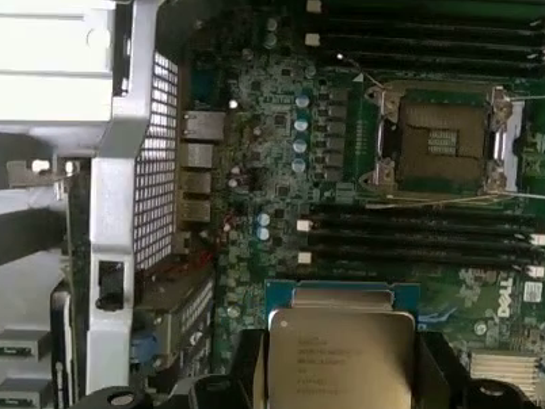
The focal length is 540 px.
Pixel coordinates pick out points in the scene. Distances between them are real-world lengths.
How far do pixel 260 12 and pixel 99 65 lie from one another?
0.394 feet

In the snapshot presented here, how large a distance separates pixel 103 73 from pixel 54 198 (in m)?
0.09

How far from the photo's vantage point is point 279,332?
0.479ft

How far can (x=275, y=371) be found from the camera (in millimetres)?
146

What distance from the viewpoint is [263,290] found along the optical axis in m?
0.36

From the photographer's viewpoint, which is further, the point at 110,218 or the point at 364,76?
the point at 364,76

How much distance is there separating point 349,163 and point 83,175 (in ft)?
0.54

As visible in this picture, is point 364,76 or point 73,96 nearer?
point 364,76

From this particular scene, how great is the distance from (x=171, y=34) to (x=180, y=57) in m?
0.04

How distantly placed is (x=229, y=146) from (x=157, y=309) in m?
0.13

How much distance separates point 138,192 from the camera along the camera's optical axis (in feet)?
0.74

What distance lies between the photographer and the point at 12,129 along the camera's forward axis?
37.8 centimetres

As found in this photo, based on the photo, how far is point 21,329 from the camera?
38.6 cm

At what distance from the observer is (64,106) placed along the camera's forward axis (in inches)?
14.92

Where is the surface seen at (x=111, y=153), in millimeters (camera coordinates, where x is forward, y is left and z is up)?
(206, 61, 19)

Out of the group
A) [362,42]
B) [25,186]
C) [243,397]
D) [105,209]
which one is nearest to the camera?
[243,397]

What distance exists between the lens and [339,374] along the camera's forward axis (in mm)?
144

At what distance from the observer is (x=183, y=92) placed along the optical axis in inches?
12.80

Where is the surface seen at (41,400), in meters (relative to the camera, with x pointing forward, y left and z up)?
(0.370, 0.157, -0.133)

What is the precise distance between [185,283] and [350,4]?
202 mm

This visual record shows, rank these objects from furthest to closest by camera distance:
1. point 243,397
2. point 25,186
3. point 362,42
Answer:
1. point 25,186
2. point 362,42
3. point 243,397

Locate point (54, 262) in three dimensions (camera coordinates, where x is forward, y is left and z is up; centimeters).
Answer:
(38.1, 15.2, -4.0)

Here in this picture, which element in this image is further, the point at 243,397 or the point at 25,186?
the point at 25,186
